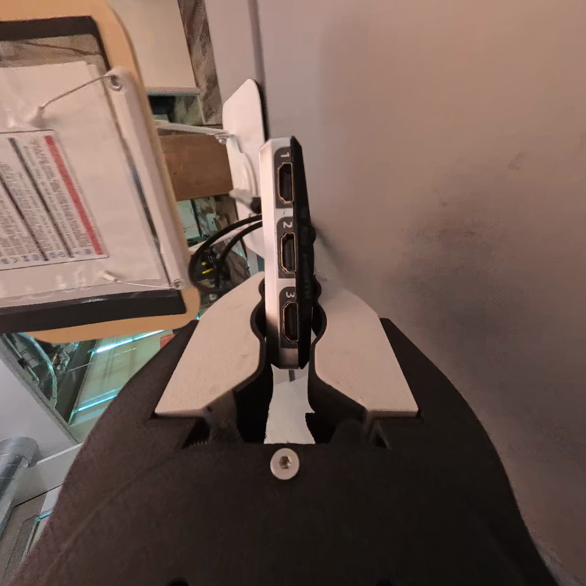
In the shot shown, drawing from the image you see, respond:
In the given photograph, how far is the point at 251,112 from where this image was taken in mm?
303

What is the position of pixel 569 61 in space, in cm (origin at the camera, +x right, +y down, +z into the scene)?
(9.4, -7.9, 8.4)

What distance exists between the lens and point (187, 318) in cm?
33.9

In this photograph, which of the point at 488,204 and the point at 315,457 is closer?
the point at 315,457

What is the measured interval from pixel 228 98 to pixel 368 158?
0.32 m

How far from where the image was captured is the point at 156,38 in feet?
9.11

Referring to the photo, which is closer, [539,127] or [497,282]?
[539,127]

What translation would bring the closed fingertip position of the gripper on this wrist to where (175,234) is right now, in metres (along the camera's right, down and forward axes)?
(-0.133, -0.057, 0.134)

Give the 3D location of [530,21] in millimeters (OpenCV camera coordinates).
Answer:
(86, -98, 89)

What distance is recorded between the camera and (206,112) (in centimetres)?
305.5

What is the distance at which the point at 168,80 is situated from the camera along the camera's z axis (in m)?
2.95

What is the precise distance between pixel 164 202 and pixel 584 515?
366 mm

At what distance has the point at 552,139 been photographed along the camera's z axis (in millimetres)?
92

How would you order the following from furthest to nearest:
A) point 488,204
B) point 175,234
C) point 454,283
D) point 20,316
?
point 20,316 > point 175,234 > point 454,283 > point 488,204

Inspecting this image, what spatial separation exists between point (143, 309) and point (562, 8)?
15.46 inches

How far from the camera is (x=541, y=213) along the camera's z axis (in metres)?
0.10

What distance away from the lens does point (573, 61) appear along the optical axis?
0.08 meters

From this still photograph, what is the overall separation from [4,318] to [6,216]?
13.4 cm

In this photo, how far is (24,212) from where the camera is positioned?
0.26 meters

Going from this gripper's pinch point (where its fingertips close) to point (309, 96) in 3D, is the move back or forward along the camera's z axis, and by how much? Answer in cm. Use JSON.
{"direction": "forward", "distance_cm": 6.2}

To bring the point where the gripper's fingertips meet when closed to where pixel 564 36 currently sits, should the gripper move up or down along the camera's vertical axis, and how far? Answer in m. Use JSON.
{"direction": "up", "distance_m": 0.078}

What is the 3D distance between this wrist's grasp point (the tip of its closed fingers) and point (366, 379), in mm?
83

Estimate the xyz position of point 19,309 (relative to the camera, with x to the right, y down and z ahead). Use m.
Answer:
(-0.332, 0.021, 0.299)

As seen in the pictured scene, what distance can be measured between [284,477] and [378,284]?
166 millimetres

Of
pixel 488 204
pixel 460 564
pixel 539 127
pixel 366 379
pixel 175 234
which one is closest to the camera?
pixel 460 564

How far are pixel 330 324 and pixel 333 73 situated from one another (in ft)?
0.62

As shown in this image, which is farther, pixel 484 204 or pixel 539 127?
pixel 484 204
